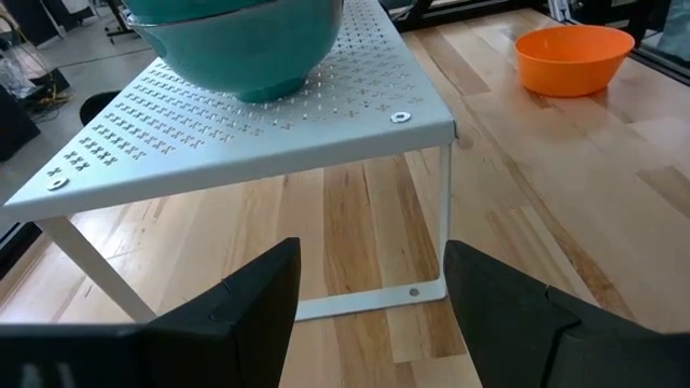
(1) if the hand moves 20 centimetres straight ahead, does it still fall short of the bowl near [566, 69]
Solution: yes
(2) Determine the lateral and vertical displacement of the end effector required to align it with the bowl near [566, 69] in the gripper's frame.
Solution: Move the gripper 22.4 centimetres right and 5.8 centimetres up.
